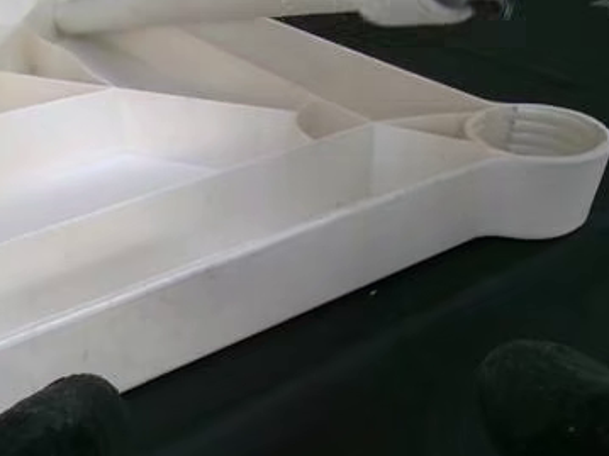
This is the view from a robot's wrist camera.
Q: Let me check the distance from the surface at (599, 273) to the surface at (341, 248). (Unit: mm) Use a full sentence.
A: The real-world distance between the surface at (599, 273) and the surface at (341, 248) is approximately 110 millimetres.
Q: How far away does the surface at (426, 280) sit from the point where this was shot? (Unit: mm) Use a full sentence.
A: The picture puts the surface at (426, 280) at a depth of 231 millimetres.
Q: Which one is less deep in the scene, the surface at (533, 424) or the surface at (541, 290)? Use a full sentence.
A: In the depth comparison of the surface at (533, 424) and the surface at (541, 290), the closer one is the surface at (533, 424).
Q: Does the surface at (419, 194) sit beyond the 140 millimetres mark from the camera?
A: yes
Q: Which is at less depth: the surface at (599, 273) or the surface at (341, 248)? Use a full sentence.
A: Depth-wise, of the surface at (599, 273) and the surface at (341, 248), the nearer is the surface at (341, 248).
